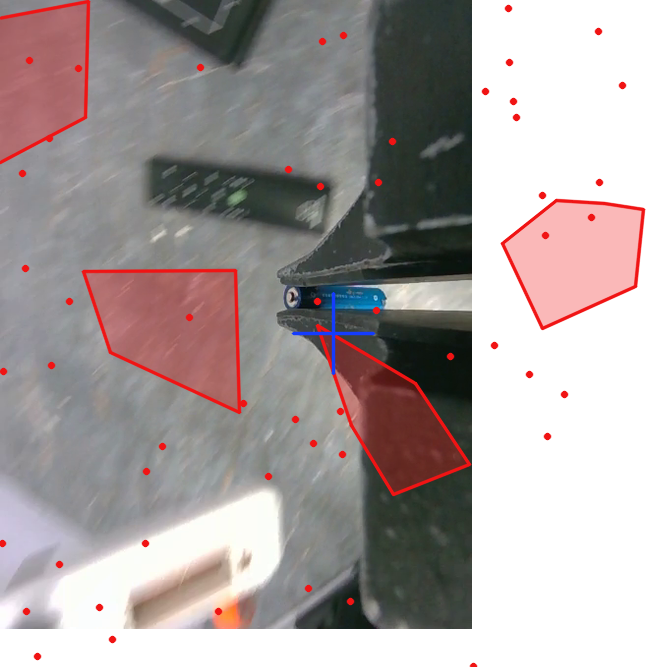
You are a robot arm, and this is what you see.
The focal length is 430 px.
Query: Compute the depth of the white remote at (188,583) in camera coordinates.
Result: about 18.2 cm
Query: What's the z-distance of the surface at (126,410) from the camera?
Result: about 49.0 cm
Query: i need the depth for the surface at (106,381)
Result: about 48.1 cm
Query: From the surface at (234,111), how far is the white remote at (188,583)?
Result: about 29.5 cm
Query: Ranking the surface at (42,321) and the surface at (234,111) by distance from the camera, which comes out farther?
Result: the surface at (42,321)
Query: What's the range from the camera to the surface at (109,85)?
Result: about 33.2 cm
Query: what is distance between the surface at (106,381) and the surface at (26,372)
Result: about 11.7 cm
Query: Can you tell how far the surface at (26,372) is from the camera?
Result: about 51.9 cm
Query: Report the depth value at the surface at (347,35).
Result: about 26.8 cm
